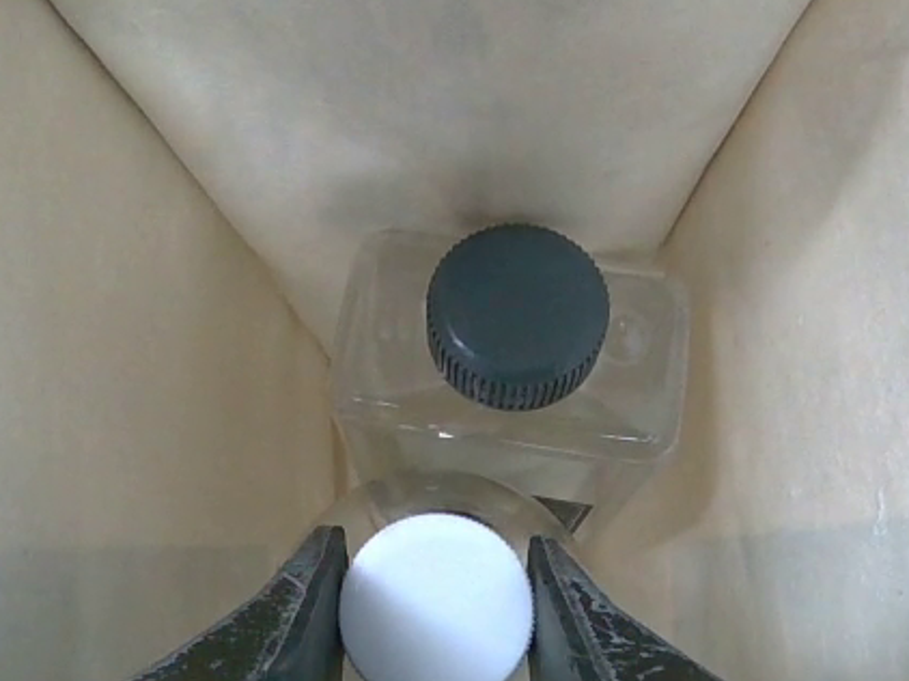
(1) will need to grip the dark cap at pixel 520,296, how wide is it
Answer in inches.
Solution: 1.3in.
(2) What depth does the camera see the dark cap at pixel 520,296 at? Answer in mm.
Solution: 157mm.
